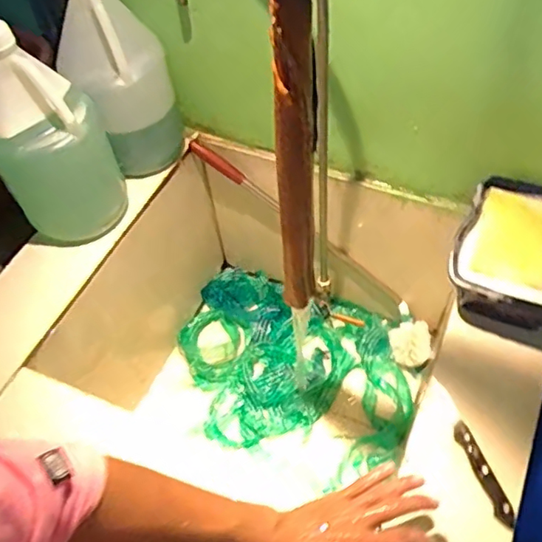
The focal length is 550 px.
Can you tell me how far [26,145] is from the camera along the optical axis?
0.720 m

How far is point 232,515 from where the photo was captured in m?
0.496

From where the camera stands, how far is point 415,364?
42.05 inches

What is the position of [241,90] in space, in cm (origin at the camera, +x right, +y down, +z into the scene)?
(-5.0, -31.7, 99.6)

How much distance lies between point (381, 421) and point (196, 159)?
1.936 ft

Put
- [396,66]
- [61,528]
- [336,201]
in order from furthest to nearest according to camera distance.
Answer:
[336,201], [396,66], [61,528]

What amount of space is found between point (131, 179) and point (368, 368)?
573 mm

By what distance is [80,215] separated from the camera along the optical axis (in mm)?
861

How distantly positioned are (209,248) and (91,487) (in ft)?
2.474

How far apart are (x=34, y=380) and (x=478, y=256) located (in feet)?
2.000

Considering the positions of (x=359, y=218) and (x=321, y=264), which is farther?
(x=359, y=218)

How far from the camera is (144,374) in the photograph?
118.6 centimetres

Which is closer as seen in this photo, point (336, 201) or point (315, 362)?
point (336, 201)

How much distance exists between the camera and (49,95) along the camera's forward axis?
75.9 centimetres

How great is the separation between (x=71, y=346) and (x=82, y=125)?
49.4cm

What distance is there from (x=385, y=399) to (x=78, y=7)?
817 mm

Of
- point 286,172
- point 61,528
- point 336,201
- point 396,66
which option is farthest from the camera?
point 336,201

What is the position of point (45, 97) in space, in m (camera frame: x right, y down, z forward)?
(-0.294, -0.226, 0.754)

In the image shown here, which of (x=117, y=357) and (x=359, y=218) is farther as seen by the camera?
(x=359, y=218)

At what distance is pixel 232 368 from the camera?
1.108m

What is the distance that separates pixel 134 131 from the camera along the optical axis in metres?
0.851

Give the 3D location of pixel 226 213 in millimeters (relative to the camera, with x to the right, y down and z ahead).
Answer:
(-90, -117, 1137)

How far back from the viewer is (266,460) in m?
1.004
